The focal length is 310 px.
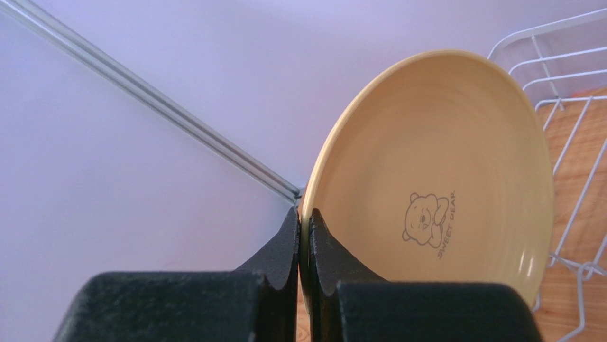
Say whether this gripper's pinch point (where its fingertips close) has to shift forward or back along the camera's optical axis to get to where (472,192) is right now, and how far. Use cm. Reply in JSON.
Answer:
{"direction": "forward", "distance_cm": 4.9}

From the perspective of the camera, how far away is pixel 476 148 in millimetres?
195

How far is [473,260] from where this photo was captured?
0.20 m

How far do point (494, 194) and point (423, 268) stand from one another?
0.07 metres

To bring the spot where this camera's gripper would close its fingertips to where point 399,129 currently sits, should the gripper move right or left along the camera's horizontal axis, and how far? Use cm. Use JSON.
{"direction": "right", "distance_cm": 5.1}

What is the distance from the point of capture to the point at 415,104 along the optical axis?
0.17m

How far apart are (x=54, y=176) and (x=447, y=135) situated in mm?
636

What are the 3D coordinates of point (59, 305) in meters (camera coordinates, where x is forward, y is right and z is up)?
(0.518, -0.422, -0.222)

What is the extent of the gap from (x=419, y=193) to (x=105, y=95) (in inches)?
25.19

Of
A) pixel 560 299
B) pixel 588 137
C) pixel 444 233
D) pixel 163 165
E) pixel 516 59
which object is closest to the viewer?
pixel 444 233

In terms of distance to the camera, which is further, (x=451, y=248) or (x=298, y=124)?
(x=298, y=124)

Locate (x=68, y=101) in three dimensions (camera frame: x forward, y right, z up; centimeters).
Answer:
(55.9, -44.0, 13.3)

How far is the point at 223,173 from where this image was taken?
0.72m

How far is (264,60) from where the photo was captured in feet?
1.61

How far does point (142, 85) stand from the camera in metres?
0.62

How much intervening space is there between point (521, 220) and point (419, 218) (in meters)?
0.08

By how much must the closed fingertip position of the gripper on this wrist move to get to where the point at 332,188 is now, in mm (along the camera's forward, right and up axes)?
(1, 13, 12)

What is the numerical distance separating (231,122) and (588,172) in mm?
578

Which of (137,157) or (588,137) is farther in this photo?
(137,157)

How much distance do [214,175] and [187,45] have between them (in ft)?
0.95

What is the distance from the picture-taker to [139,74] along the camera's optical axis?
2.017ft

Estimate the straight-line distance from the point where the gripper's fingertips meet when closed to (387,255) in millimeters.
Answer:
60

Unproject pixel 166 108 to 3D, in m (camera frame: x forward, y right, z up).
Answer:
(0.648, -0.299, 0.138)

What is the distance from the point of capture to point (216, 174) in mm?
707

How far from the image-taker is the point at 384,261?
0.573 feet

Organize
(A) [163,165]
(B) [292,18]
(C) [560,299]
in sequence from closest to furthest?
(C) [560,299] → (B) [292,18] → (A) [163,165]

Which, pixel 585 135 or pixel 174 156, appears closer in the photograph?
pixel 585 135
